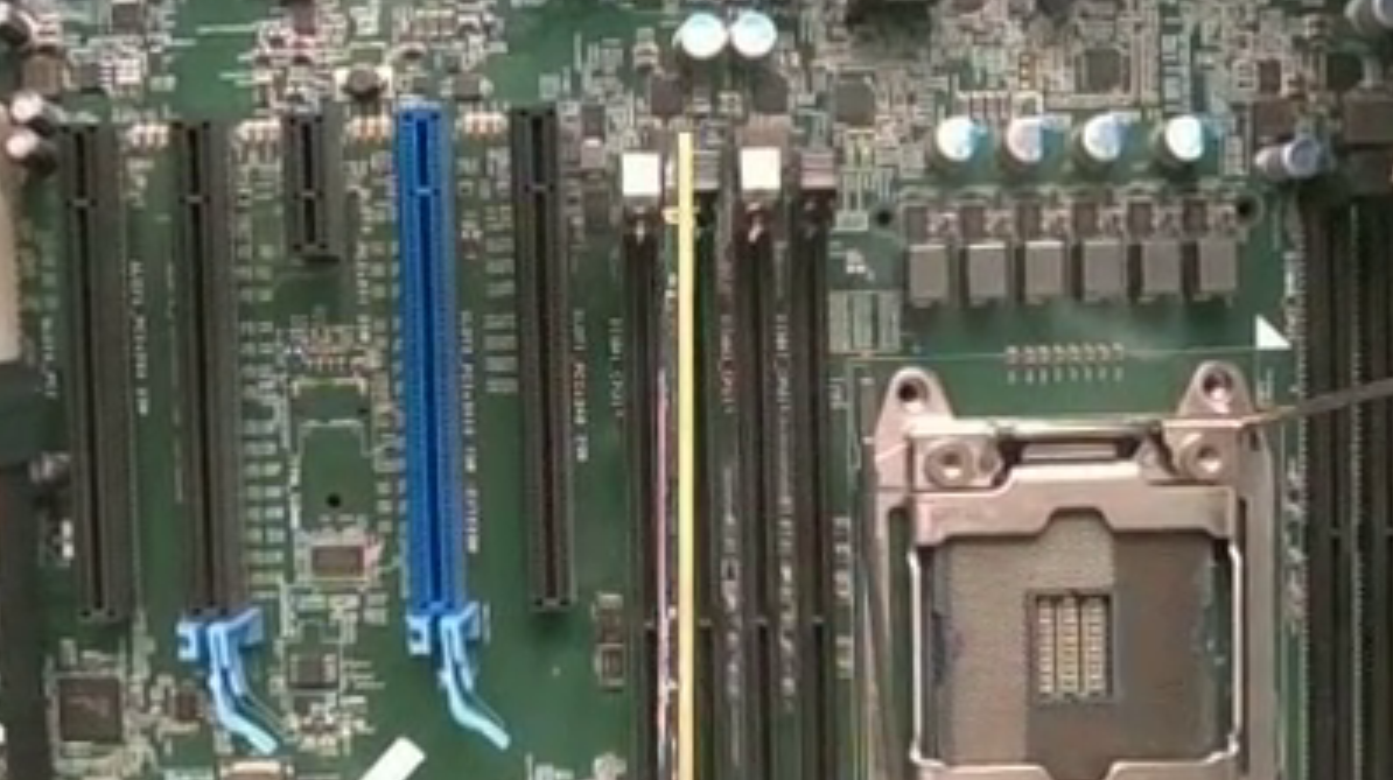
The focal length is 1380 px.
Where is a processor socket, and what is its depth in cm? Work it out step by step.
Position in the image: (1072, 575)
Endpoints: (863, 644), (1276, 636)
Apparent size = √((1276 - 863)² + (644 - 636)²) = 413 px
Actual size ≈ 7.6 cm
Depth = focal length × actual size / apparent size = 1380 × 7.6 / 413 = 25.4 cm
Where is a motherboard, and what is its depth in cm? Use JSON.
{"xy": [575, 250], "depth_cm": 25.2}
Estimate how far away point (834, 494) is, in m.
0.252
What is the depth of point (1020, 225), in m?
0.251
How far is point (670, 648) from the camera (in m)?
0.251
